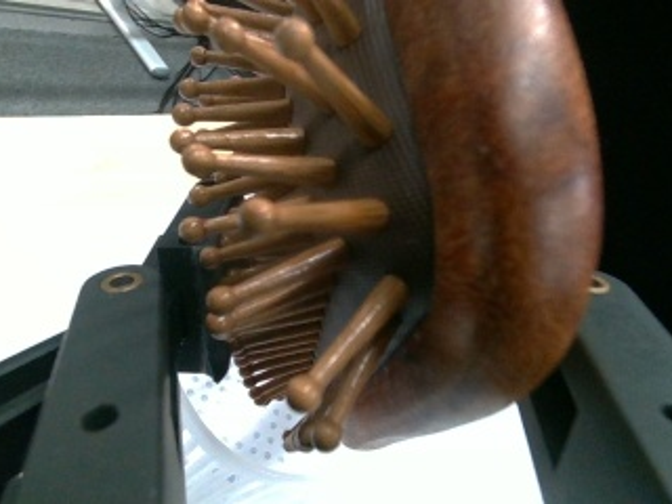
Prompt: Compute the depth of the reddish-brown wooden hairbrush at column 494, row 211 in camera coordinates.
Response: about 5.4 centimeters

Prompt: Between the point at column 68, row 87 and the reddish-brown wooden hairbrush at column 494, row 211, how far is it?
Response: about 154.8 centimeters

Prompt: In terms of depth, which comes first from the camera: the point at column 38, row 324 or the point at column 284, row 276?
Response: the point at column 284, row 276

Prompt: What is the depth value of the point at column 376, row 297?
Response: about 7.5 centimeters

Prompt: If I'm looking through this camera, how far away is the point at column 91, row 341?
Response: about 6.6 centimeters

